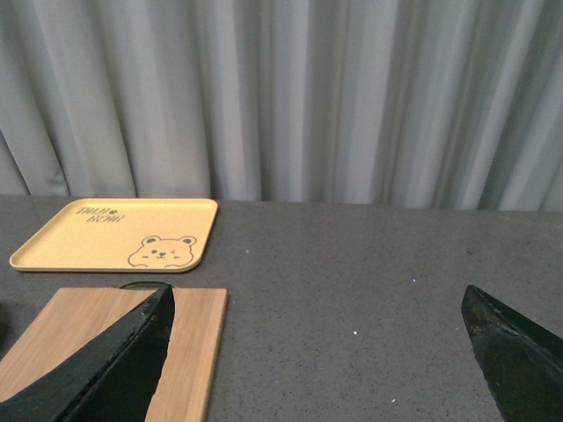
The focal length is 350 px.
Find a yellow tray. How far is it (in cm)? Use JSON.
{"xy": [94, 235], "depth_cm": 64.4}
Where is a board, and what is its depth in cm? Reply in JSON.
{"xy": [76, 314], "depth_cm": 45.3}
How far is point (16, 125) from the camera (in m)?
0.68
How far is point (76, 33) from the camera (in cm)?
58.9
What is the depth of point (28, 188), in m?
0.77
